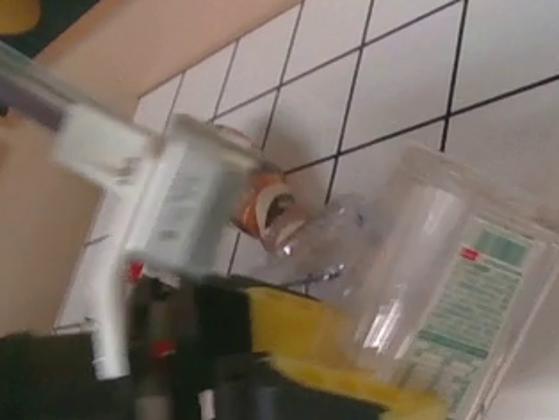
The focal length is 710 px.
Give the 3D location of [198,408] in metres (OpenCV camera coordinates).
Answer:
(-0.024, 0.059, 0.209)

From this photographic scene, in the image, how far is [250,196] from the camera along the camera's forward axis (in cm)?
49.4

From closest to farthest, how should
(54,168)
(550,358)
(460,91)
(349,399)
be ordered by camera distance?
(349,399)
(550,358)
(460,91)
(54,168)

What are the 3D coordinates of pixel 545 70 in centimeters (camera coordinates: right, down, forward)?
(15.2, -8.0, 39.6)

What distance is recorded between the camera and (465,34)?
0.469 metres

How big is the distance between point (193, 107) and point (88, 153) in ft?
1.813

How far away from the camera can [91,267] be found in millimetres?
773

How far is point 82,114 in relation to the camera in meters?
0.214

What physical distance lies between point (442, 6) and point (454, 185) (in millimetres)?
319

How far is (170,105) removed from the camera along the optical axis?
2.668ft

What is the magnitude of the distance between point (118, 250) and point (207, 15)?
1.886 ft

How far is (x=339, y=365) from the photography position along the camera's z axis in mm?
244

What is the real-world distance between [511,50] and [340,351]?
262 mm

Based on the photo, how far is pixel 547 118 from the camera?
37.8cm

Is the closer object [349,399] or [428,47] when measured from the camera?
[349,399]

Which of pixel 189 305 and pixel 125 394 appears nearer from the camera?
pixel 125 394

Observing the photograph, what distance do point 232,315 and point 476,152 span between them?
0.698ft

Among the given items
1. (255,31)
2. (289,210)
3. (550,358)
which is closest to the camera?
(550,358)

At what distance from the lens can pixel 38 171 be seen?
89.2cm

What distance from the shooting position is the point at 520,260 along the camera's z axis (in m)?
0.225

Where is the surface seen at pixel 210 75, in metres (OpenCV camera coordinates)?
(-0.069, -0.138, 0.765)

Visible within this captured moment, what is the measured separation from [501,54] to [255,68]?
30.4 cm

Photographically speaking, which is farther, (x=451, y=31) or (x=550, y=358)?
(x=451, y=31)
